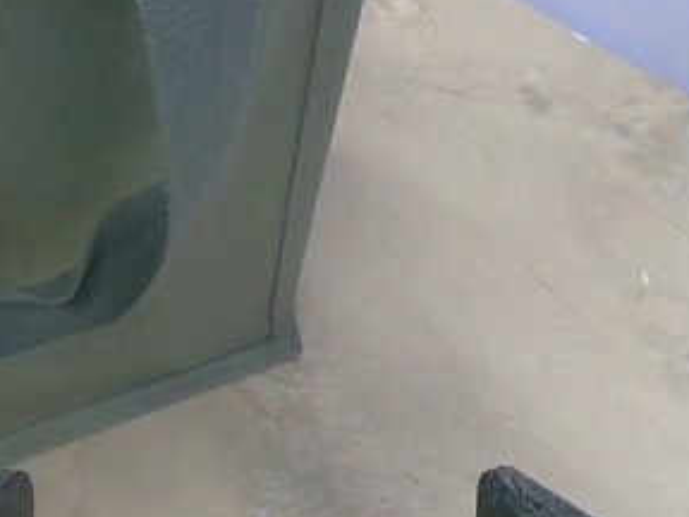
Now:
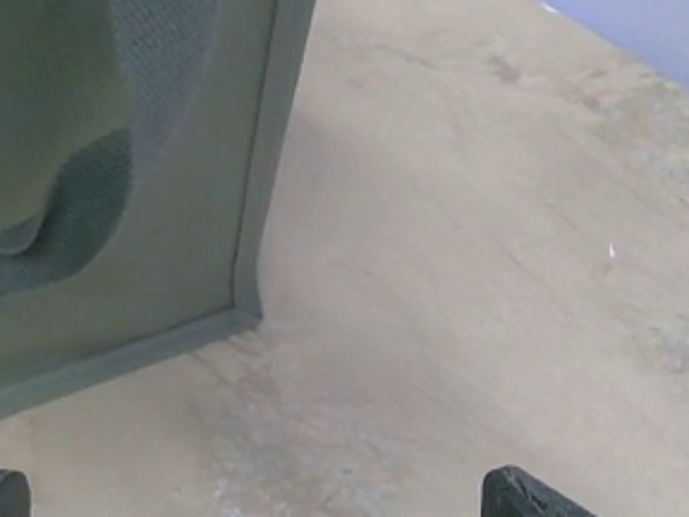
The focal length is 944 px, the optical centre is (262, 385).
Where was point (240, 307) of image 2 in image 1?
[279, 340]
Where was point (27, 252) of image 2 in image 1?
[71, 301]
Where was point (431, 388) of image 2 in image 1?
[467, 417]
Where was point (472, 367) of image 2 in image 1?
[507, 395]
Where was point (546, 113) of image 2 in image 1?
[578, 141]
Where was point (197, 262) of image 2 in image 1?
[237, 298]
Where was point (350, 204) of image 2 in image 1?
[385, 236]
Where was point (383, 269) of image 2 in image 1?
[419, 299]
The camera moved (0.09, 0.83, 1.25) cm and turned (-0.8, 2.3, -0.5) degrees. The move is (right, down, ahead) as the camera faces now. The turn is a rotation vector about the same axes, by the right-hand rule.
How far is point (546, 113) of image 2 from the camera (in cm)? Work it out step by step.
In image 1: (578, 141)
Lens distortion: small
Without the rotation = (578, 141) rotated by (0.8, -2.3, 0.5) degrees = (540, 133)
Parallax in y = 133 - 113 = 20 px
Pixels from centre = 133 - 385 = -252 px
Depth = (focal length * move down - pixels from centre * move ahead) / parallax = (944 * 0.83 - (-252) * 1.25) / 20 = (783.52 - (-315)) / 20 = 1098.52 / 20 = 54.9 cm
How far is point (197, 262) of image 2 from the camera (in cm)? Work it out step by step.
In image 1: (237, 298)
Lens distortion: small
Without the rotation = (237, 298) rotated by (0.8, -2.3, 0.5) degrees = (200, 284)
Parallax in y = 284 - 262 = 22 px
Pixels from centre = 284 - 385 = -101 px
Depth = (focal length * move down - pixels from centre * move ahead) / parallax = (944 * 0.83 - (-101) * 1.25) / 22 = (783.52 - (-126.25)) / 22 = 909.77 / 22 = 41.4 cm
